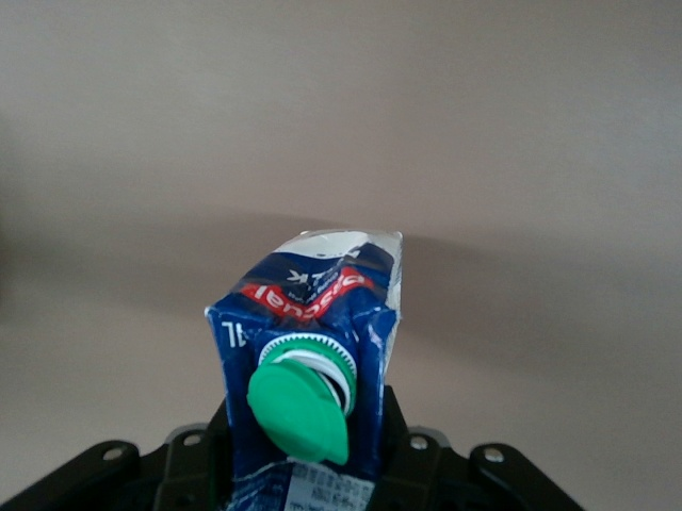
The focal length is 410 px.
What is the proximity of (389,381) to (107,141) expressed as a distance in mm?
351

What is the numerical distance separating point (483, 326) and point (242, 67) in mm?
316

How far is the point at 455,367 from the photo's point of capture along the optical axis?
40.3cm

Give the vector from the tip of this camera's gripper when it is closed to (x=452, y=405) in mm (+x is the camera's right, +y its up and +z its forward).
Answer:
(120, -90, 251)

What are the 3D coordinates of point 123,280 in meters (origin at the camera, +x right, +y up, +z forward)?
(-0.220, -0.023, 0.408)

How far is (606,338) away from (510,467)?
34.7 cm

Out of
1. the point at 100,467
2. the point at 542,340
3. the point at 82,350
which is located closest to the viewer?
the point at 100,467

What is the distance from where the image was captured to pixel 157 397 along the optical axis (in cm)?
44.2

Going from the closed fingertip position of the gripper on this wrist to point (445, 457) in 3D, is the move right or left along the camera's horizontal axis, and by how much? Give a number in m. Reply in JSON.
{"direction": "right", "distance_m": 0.040}

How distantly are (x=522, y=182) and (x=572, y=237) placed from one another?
68 mm

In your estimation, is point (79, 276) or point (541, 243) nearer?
point (541, 243)

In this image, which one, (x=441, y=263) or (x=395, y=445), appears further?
(x=441, y=263)

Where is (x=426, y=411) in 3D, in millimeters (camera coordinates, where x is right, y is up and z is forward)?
(84, -157, 419)

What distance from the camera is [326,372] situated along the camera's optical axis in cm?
11.7

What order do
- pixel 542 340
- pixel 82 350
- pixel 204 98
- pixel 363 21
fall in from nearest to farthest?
pixel 363 21, pixel 204 98, pixel 542 340, pixel 82 350

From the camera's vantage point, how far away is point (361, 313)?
0.124 m

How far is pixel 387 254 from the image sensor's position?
0.190 metres

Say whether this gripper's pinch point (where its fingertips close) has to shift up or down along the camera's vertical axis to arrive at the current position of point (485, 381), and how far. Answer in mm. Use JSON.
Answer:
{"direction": "down", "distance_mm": 63}

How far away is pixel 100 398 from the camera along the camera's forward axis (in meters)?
0.449

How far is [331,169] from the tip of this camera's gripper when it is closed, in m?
0.240

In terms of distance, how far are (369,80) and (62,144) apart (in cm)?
28.5

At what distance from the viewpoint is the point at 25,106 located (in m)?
0.369

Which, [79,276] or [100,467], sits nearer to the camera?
[100,467]

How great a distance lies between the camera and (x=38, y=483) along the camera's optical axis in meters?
0.097

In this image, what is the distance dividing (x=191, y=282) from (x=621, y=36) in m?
0.422

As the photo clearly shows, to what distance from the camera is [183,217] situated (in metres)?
0.385

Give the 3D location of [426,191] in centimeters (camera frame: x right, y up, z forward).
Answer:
(7.2, 5.8, 35.9)
